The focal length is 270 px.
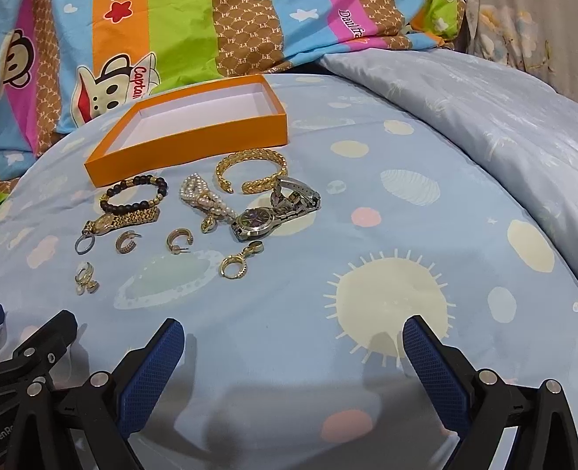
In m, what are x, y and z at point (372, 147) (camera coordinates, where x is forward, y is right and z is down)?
(0.241, 0.079, -0.084)

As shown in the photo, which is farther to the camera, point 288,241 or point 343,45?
point 343,45

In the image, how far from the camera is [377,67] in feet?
1.232

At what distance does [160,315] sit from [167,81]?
51.2cm

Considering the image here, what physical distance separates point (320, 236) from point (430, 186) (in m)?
0.107

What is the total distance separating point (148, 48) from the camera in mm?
417

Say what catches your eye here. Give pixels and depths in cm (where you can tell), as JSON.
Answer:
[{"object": "black bead bracelet", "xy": [133, 193]}, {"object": "gold bangle", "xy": [251, 170]}, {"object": "empty orange box", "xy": [187, 151], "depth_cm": 23.2}, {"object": "pearl bracelet", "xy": [204, 197]}, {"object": "gold watch", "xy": [123, 220], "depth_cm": 18.8}, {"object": "silver watch", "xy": [274, 211], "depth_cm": 17.7}]

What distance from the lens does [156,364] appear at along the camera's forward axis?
3.22 inches

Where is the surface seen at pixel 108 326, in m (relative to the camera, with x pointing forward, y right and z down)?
(0.127, -0.107, 0.052)

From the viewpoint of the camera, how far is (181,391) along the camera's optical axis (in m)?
0.104

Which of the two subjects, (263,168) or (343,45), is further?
(343,45)

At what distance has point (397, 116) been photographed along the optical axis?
0.301m

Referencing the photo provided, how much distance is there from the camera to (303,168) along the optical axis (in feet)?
0.715

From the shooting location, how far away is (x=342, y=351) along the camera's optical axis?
116 millimetres

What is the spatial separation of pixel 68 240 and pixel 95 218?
3.4 cm

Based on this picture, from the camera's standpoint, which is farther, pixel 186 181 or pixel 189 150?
pixel 189 150

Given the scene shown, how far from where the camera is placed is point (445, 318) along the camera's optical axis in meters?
0.120

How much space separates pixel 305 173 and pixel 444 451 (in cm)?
20.5
